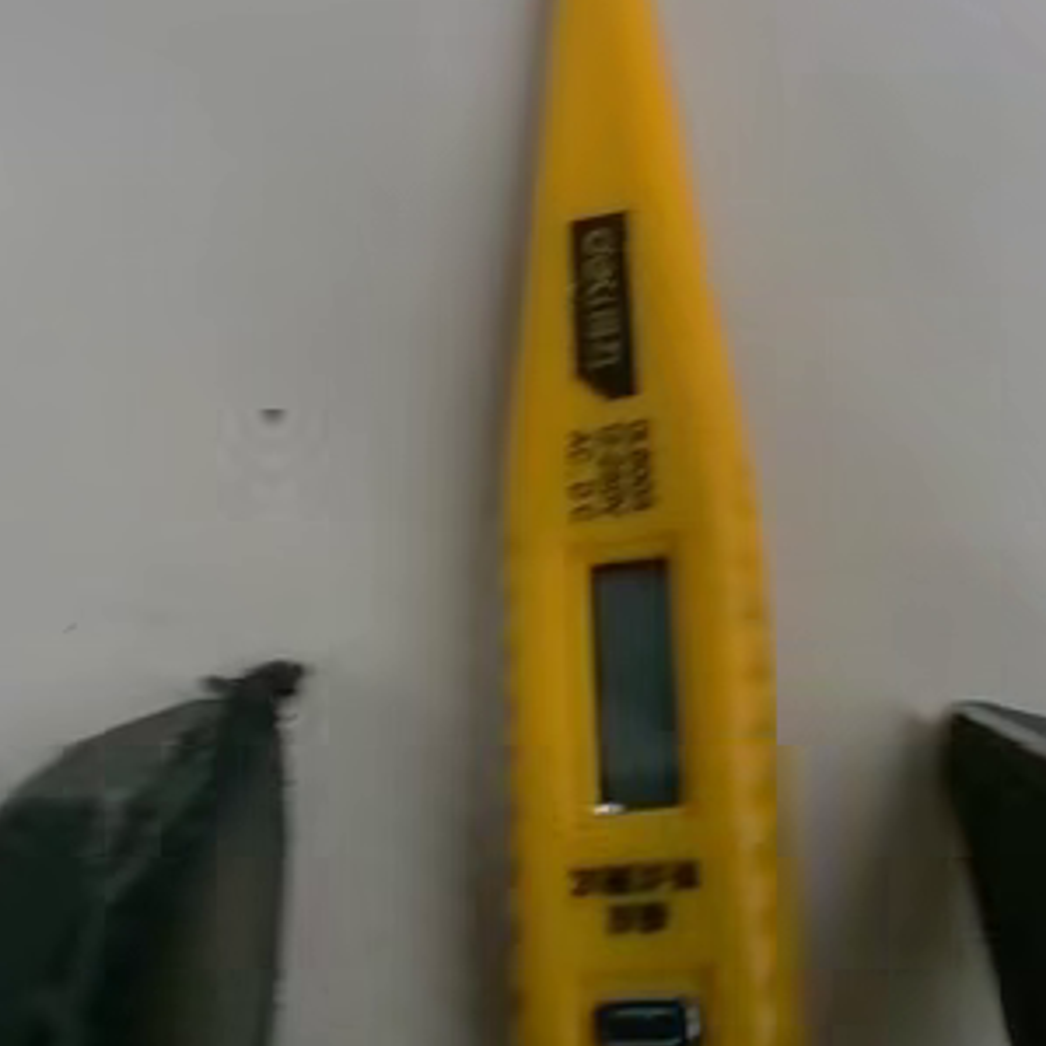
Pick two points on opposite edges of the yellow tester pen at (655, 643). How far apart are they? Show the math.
True size ≈ 1.7 cm
Opposite edges: (510, 647), (769, 640)
Size in the image = √((769 - 510)² + (647 - 640)²) = 259 px
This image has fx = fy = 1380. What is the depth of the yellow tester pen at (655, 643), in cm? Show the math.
Depth = focal length · true size / size in the image = 1380 · 1.7 / 259 = 9.1 cm
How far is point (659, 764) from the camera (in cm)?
8.6
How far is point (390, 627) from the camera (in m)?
0.10
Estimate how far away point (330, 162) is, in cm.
10.3
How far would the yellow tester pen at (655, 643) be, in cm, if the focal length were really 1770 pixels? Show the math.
Depth = focal length · true size / size in the image = 1770 · 1.7 / 259 = 11.6 cm
